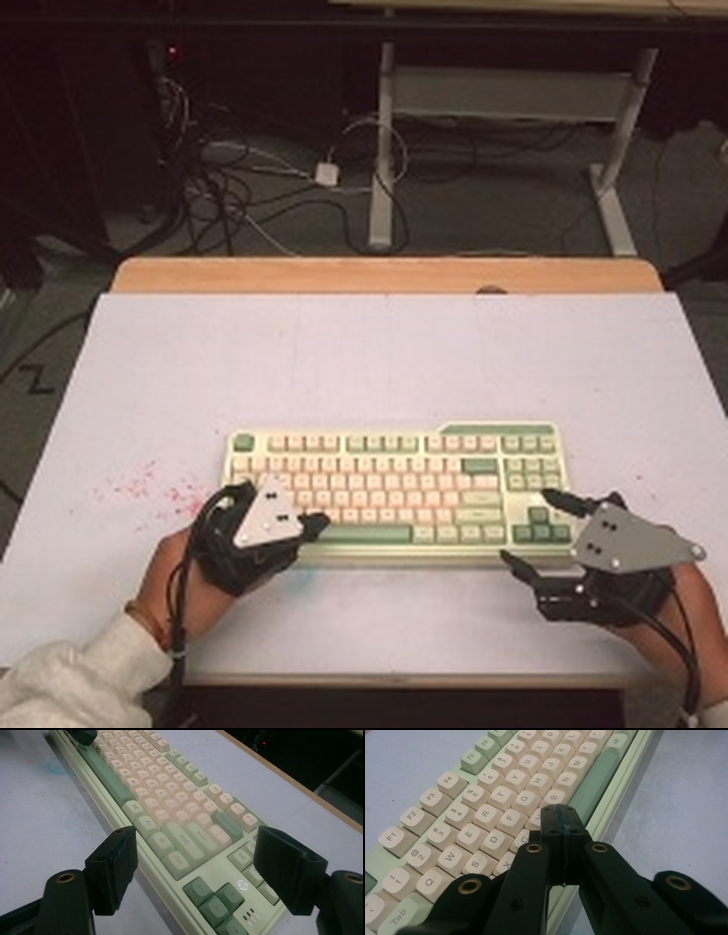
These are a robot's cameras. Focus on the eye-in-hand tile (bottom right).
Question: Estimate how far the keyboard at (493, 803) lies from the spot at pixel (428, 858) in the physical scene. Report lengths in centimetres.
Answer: roughly 5.7 cm

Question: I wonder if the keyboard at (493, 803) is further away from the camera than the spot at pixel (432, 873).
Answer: yes

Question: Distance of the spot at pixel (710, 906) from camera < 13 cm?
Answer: yes

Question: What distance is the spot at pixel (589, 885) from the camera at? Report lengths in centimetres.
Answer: The camera is 7.9 cm from the spot at pixel (589, 885).

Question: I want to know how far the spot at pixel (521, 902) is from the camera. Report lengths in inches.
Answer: Around 2.1 in.

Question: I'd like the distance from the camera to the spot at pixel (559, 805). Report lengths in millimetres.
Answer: Its depth is about 108 mm.

